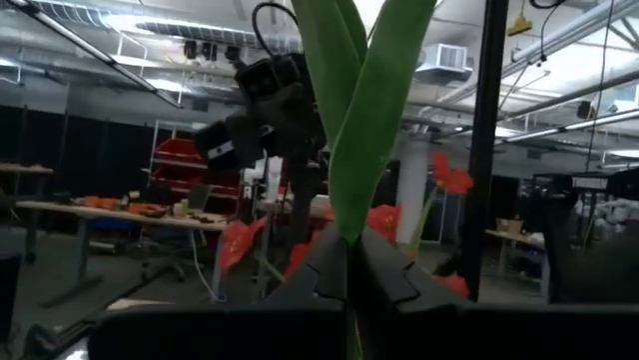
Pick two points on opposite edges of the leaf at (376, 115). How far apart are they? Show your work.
Actual span ≈ 1.4 cm
Endpoints: (350, 106), (399, 124)
Apparent span = sqrt((399 - 350)^2 + (124 - 106)^2) = 52 px
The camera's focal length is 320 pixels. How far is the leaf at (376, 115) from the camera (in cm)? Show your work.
Depth = focal length * actual span / apparent span = 320 * 1.4 / 52 = 8.6 cm
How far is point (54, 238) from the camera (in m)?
4.38
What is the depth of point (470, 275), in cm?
65.9
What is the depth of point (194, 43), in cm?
456.3
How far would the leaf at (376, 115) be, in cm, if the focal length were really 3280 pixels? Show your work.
Depth = focal length * actual span / apparent span = 3280 * 1.4 / 52 = 88.3 cm
